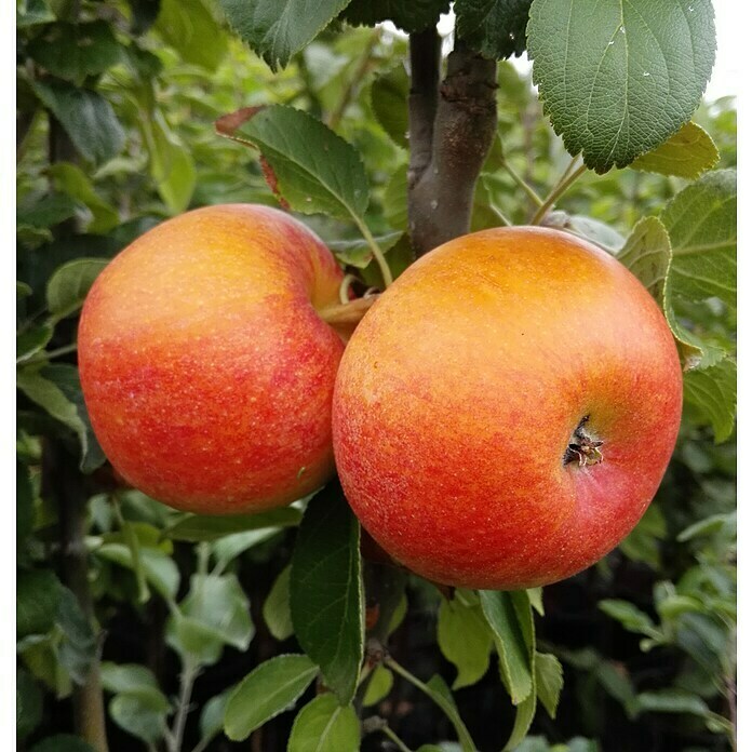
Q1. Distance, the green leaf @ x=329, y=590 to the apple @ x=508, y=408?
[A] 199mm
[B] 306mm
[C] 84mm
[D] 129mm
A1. [C]

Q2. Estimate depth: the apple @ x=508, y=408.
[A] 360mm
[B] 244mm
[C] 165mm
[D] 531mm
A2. [B]

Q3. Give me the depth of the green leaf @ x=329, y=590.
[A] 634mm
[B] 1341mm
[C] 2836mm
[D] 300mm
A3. [D]

